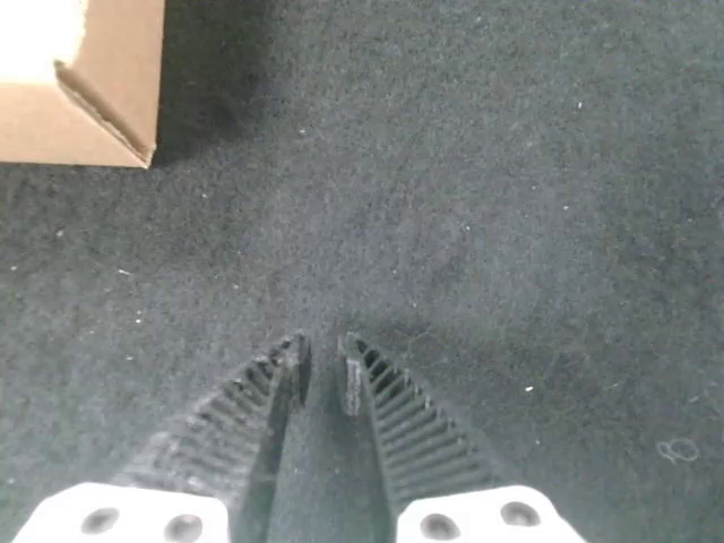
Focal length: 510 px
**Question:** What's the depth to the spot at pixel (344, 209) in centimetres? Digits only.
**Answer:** 13.9

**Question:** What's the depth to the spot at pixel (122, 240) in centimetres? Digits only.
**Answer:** 13.5

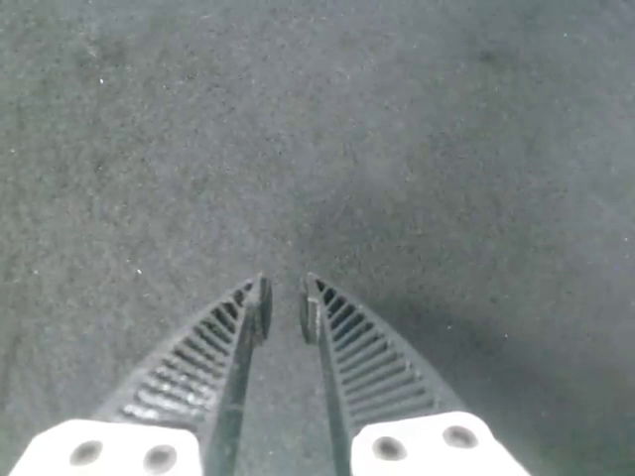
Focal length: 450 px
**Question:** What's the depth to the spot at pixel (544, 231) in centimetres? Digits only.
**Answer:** 16.2

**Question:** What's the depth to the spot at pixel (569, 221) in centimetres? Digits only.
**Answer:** 16.2

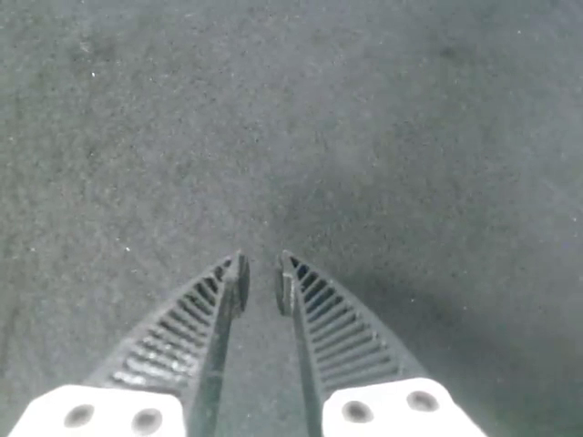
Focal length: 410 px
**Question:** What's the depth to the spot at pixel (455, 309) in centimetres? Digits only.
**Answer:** 15.5

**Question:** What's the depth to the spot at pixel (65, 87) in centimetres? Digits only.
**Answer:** 18.0

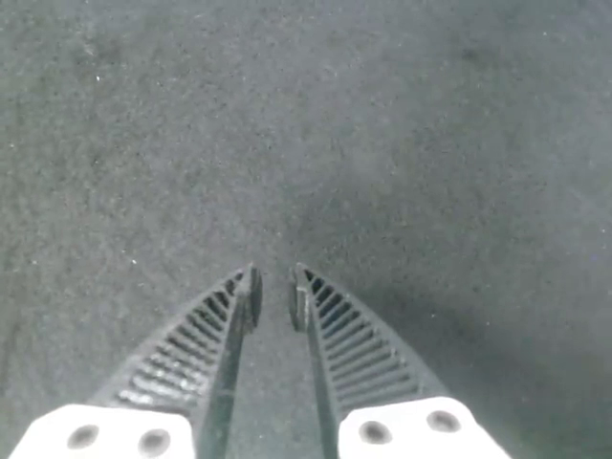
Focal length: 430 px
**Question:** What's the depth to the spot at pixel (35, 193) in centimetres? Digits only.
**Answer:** 17.2

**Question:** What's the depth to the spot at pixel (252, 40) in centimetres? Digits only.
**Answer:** 18.2

